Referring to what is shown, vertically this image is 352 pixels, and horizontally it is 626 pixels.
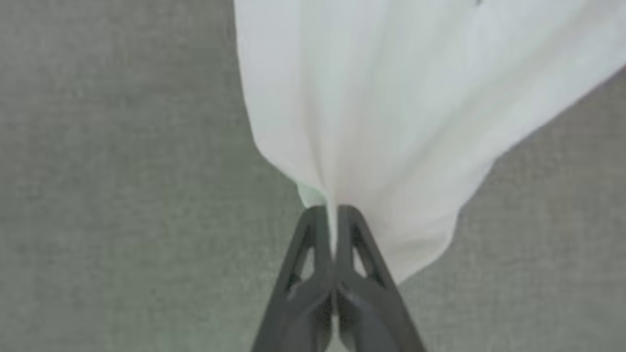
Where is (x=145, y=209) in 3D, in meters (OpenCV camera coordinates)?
(-0.062, 0.012, 0.169)

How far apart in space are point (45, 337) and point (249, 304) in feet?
0.251

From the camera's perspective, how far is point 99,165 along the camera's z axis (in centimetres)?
16.4

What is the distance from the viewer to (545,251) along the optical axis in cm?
17.3

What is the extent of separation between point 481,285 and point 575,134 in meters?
0.068

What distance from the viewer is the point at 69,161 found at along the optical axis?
16.2cm

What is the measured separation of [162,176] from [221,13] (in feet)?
0.204

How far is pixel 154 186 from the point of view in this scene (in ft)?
0.549

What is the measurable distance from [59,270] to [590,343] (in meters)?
0.211

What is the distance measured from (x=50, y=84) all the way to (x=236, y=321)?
108 mm

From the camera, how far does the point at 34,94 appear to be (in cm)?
15.5

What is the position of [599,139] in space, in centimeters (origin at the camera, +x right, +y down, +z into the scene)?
(10.8, -1.4, 16.3)

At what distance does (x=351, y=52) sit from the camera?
0.123 meters

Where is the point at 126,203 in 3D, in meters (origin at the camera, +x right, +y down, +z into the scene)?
(-0.068, 0.010, 0.168)

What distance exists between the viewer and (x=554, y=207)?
6.64 inches

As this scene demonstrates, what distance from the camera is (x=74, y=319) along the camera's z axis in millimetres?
174

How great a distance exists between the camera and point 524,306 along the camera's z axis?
7.03 inches

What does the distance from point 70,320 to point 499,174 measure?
17.0 centimetres
